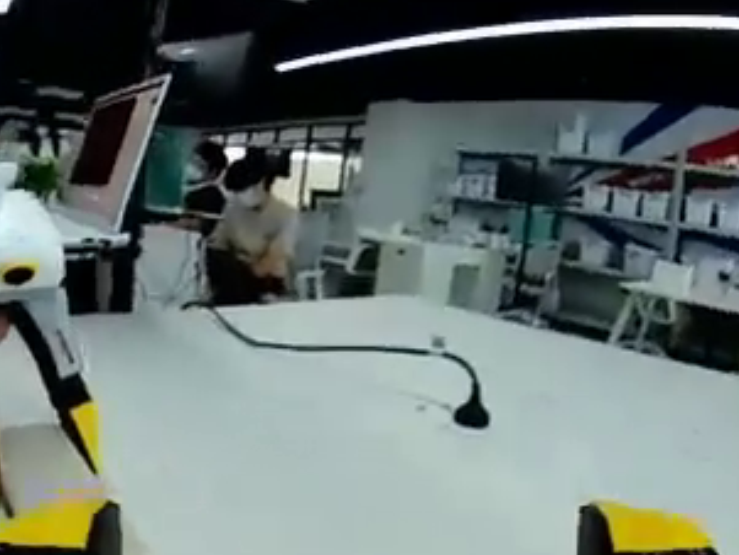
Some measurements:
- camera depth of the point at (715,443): 46 centimeters
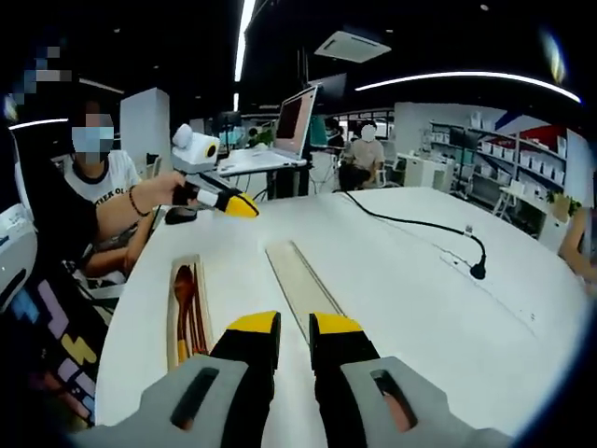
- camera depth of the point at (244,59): 279 centimeters
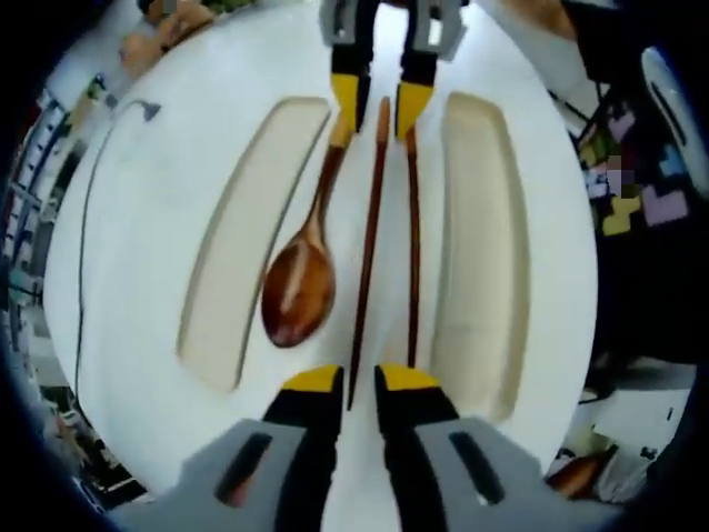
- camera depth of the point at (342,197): 15 centimeters
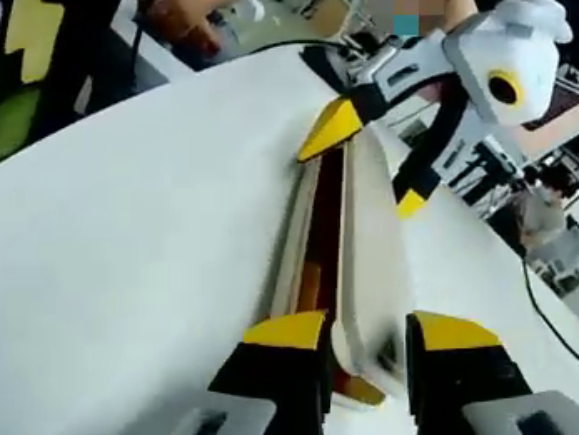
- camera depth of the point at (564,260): 278 centimeters
